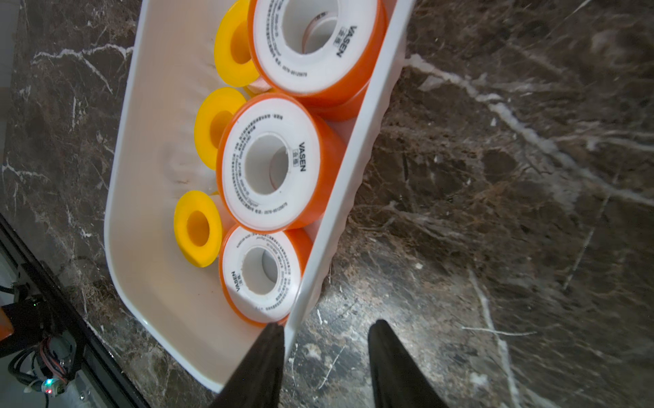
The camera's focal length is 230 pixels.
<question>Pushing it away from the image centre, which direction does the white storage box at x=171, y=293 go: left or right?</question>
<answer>left</answer>
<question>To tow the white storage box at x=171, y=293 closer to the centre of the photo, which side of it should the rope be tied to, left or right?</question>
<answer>right</answer>
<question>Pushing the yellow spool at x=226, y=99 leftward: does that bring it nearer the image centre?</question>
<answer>no</answer>
